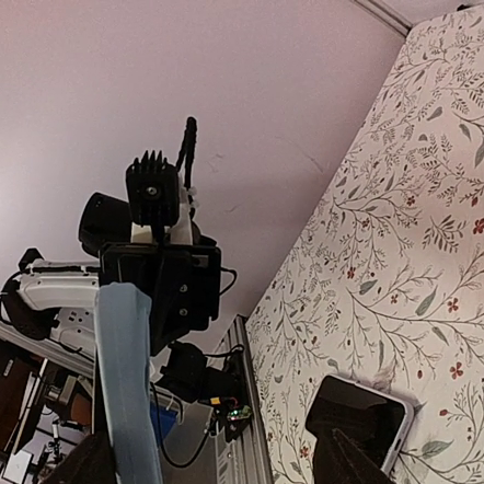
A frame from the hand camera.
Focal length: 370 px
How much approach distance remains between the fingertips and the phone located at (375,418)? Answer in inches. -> About 6 in, forward only.
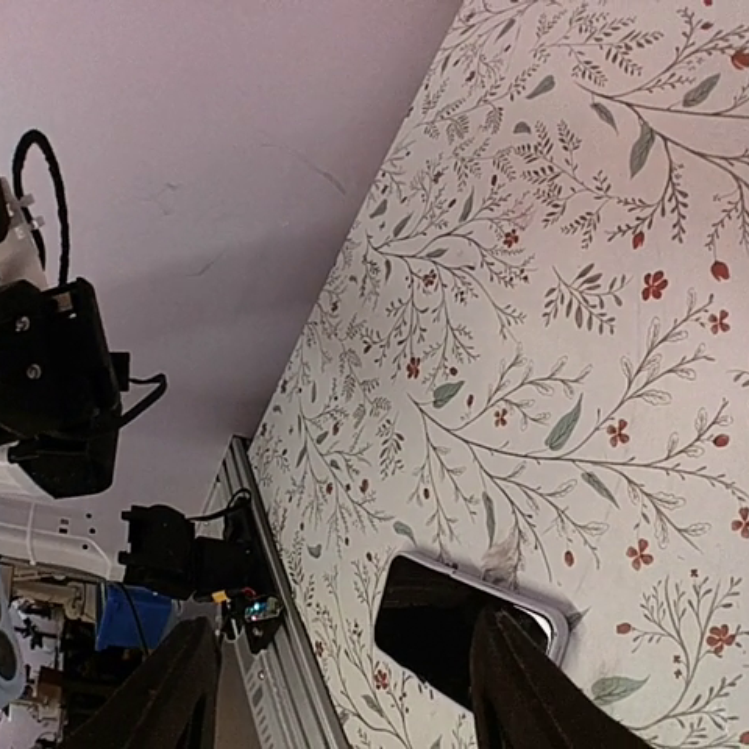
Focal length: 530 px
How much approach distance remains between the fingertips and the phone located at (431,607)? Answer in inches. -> About 6 in, forward only.
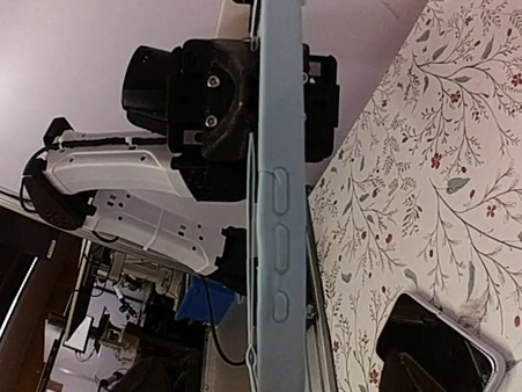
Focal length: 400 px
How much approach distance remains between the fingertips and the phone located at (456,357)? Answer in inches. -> About 5 in, forward only.
